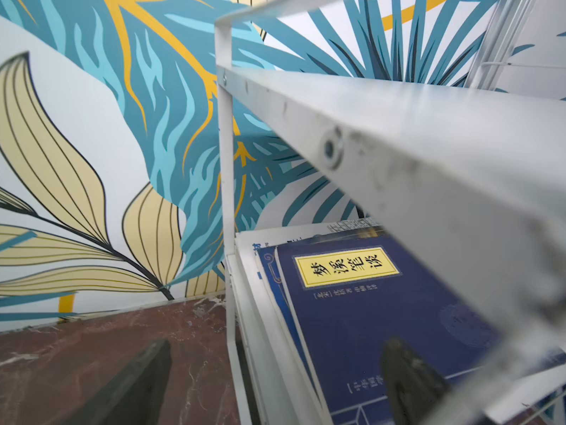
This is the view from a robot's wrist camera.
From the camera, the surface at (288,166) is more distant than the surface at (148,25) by 142 millimeters.
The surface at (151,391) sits 78 millimeters from the camera.
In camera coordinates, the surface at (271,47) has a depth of 306 millimeters.
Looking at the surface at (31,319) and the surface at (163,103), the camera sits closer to the surface at (163,103).
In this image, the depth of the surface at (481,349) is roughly 170 millimeters.
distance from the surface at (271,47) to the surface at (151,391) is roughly 343 millimeters
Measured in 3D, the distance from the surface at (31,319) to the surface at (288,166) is 464 millimeters.
